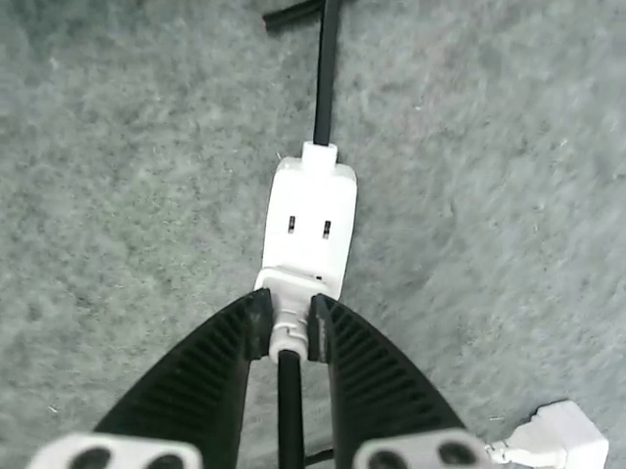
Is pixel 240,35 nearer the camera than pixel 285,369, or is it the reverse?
Pixel 285,369.

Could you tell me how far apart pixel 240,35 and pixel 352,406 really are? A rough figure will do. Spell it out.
One hundred twelve millimetres.

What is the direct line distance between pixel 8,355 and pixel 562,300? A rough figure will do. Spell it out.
Two hundred thirty-four millimetres.

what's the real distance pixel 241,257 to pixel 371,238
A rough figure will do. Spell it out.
Fifty-one millimetres.

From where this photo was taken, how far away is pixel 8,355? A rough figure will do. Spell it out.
One hundred seventy-five millimetres.

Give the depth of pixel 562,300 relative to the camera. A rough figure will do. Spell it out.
One hundred ninety-nine millimetres.

